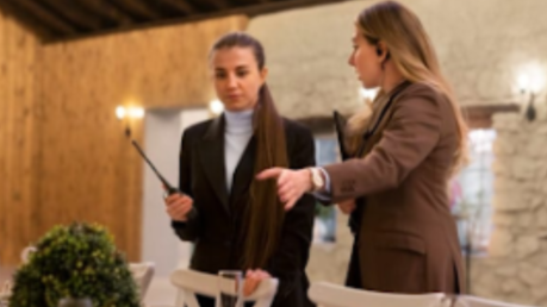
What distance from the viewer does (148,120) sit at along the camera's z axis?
12115mm

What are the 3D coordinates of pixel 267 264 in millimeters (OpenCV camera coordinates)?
(-16, 305, 3201)

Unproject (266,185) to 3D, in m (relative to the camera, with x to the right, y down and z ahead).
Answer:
(-0.02, 0.09, 3.23)

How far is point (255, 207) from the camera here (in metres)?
3.24

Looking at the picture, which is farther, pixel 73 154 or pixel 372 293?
pixel 73 154

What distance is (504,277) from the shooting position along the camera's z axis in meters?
8.40

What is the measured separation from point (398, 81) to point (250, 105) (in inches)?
27.4

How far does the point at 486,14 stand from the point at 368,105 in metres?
5.96

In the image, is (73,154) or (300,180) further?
(73,154)

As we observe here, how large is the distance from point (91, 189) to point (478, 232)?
531 cm

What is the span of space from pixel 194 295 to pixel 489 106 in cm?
565

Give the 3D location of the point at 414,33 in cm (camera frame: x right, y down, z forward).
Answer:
(33, -28, 272)

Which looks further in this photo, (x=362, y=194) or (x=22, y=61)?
(x=22, y=61)

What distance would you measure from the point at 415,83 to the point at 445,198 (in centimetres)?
30

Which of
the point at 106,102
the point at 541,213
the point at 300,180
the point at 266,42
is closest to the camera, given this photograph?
the point at 300,180

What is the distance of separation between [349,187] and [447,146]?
30 cm

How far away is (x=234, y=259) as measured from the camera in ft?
10.8

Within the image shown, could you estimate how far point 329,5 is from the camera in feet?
32.9

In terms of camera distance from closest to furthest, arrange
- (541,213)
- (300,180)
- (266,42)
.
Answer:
(300,180)
(541,213)
(266,42)

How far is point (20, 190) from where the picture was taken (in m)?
13.6

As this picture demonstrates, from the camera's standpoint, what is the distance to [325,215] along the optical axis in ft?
32.6

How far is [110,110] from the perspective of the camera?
12.6 metres

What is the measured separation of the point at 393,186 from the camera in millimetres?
2585
